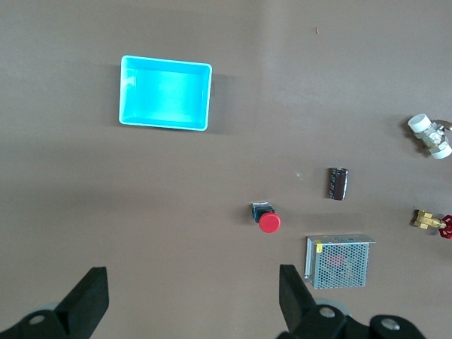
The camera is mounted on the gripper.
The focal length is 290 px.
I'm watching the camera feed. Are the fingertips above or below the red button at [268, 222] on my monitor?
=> below
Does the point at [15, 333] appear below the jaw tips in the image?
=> yes
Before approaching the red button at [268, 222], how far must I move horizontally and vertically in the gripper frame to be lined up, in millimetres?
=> right by 107, down by 75
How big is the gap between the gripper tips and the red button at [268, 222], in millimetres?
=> 370
